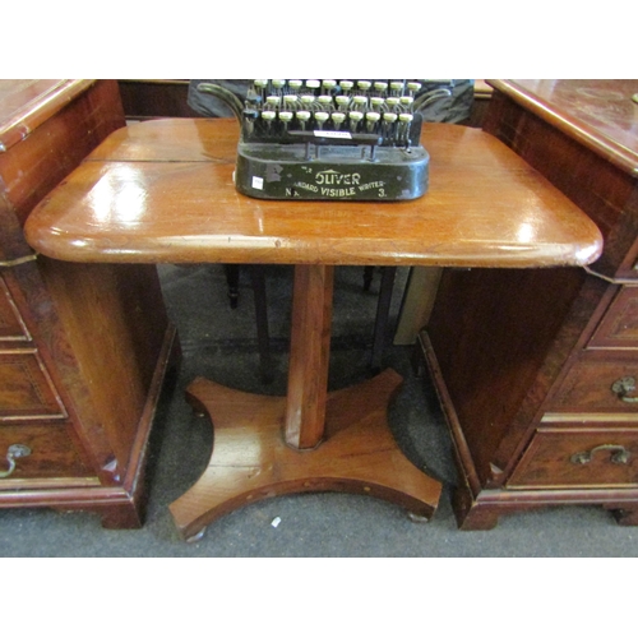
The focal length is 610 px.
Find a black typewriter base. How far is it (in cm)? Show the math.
Pixel: (332, 172)
Edges: (235, 172), (426, 175)
Size in the image = √((426 − 235)² + (175 − 172)²) = 191 px
True size ≈ 26.6 cm
Depth = focal length × true size ÷ size in the image = 610 × 26.6 ÷ 191 = 85.0 cm
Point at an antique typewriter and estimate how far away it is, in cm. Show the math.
Pixel: (331, 138)
Edges: (198, 89), (420, 143)
Size in the image = √((420 − 198)² + (143 − 89)²) = 228 px
True size ≈ 32.4 cm
Depth = focal length × true size ÷ size in the image = 610 × 32.4 ÷ 228 = 86.7 cm
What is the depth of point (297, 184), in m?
0.848
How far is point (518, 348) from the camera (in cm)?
109.7
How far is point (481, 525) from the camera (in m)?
1.276
